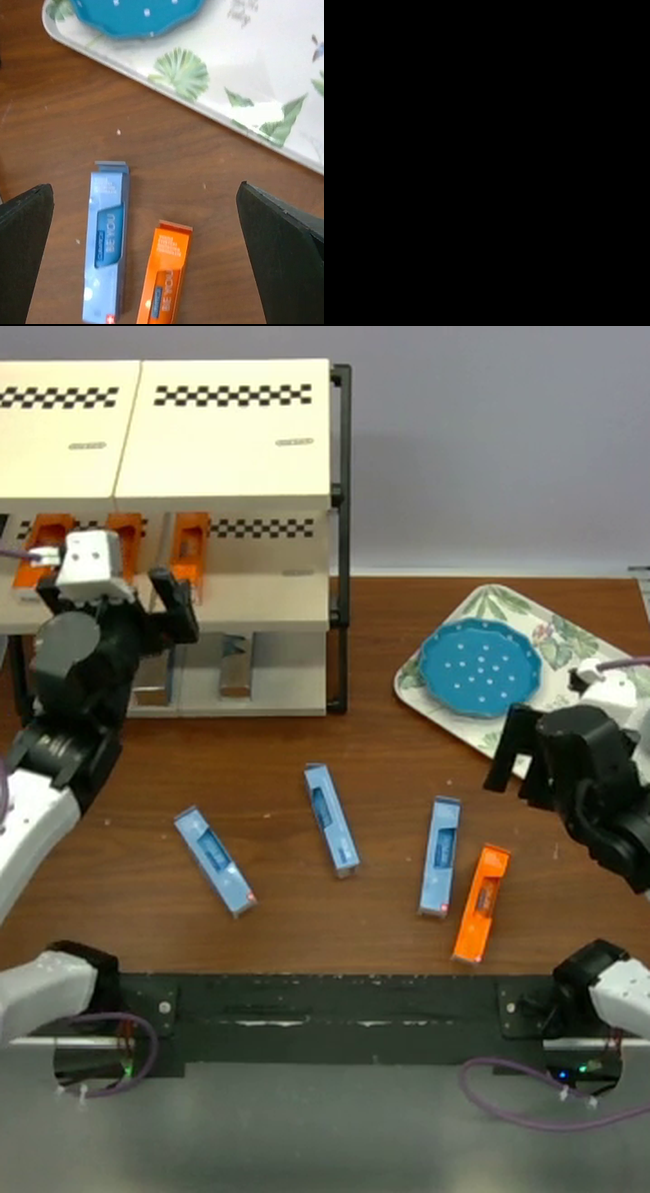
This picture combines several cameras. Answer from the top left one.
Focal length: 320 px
### Is the light blue carton at <105, 254> inside 10 cm of the manipulator's finger tips? Reply YES or NO.
NO

